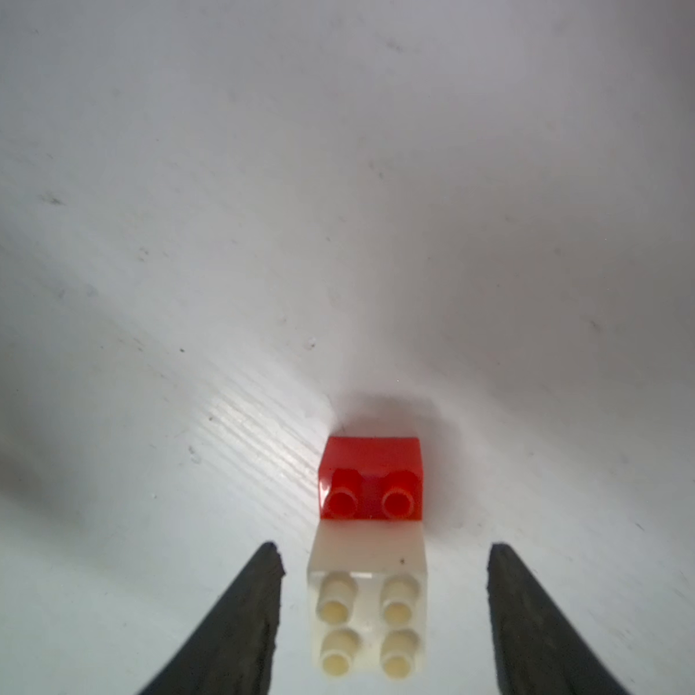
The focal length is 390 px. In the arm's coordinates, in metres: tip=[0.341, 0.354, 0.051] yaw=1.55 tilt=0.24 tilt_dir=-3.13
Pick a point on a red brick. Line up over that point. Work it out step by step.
Red brick: pixel (370, 476)
Spot straight below the gripper: (377, 551)
Gap right in the image ≈ -0.002 m
Gap up in the image ≈ 0.011 m
Image right, in the arm's axes = (cos(yaw), sin(yaw)) = (cos(1.55), sin(1.55)) = (0.021, 1.000)
Image up, in the arm's axes = (-sin(yaw), cos(yaw)) = (-1.000, 0.021)
Move = gap right × image right + gap up × image up = -0.002 × (0.021, 1.000) + 0.011 × (-1.000, 0.021) = (-0.011, -0.002) m
New position = tip + move = (0.341, 0.354) + (-0.011, -0.002) = (0.330, 0.352) m
Distance to move = √((-0.011)² + (-0.002)²) = 0.011 m
Lined up already (within 0.02 m)? 0.011 < 0.02, so yes
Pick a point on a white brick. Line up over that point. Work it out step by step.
White brick: pixel (366, 613)
Spot straight below the gripper: (377, 551)
Gap right in the image ≈ -0.002 m
Gap up in the image ≈ -0.017 m
Image right, in the arm's axes = (cos(yaw), sin(yaw)) = (cos(1.55), sin(1.55)) = (0.021, 1.000)
Image up, in the arm's axes = (-sin(yaw), cos(yaw)) = (-1.000, 0.021)
Move = gap right × image right + gap up × image up = -0.002 × (0.021, 1.000) + (-0.017) × (-1.000, 0.021) = (0.017, -0.002) m
New position = tip + move = (0.341, 0.354) + (0.017, -0.002) = (0.358, 0.352) m
Distance to move = √(0.017² + (-0.002)²) = 0.017 m
Lined up already (within 0.02 m)? 0.017 < 0.02, so yes
